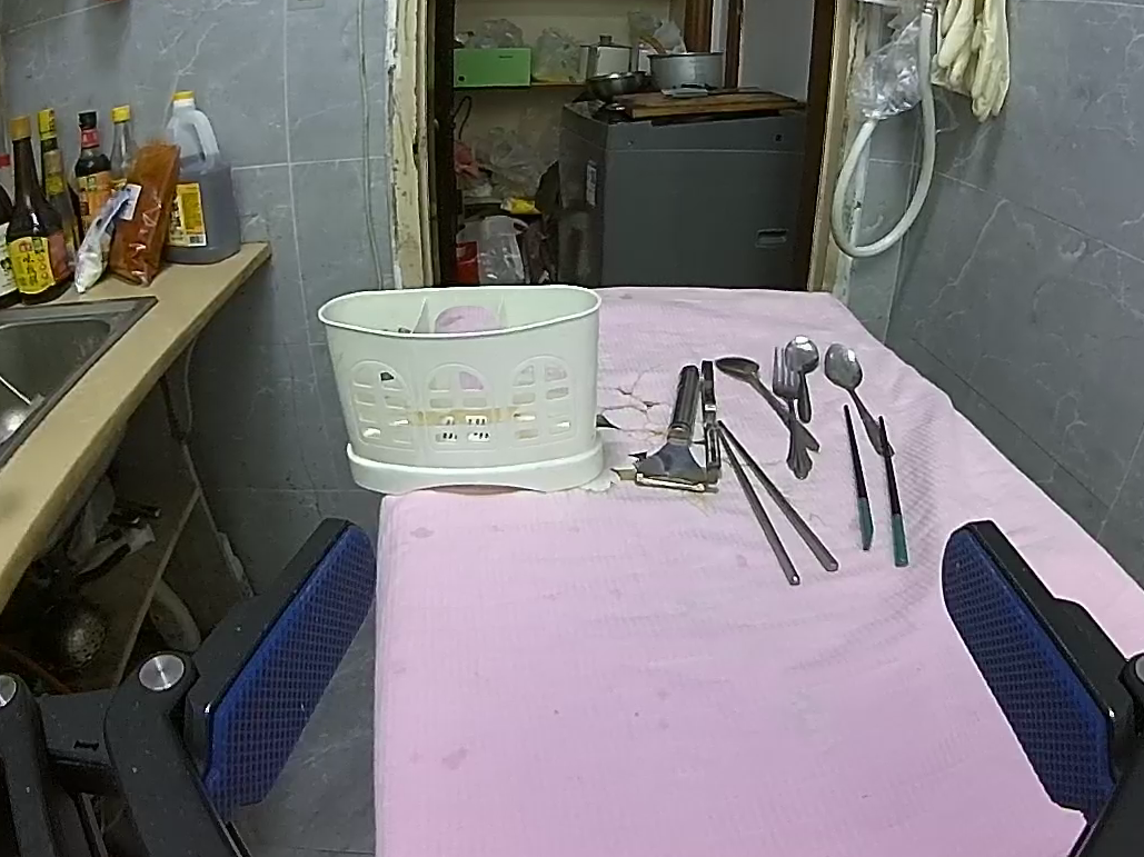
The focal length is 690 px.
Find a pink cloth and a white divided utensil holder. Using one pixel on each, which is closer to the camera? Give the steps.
Pink cloth: pixel (655, 773), depth ≈ 26.5 cm
White divided utensil holder: pixel (494, 401), depth ≈ 42.3 cm
Comparison: 26.5 < 42.3
Closer: pink cloth
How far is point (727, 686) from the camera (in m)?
0.32
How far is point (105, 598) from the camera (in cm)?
65.4
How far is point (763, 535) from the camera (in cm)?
42.9
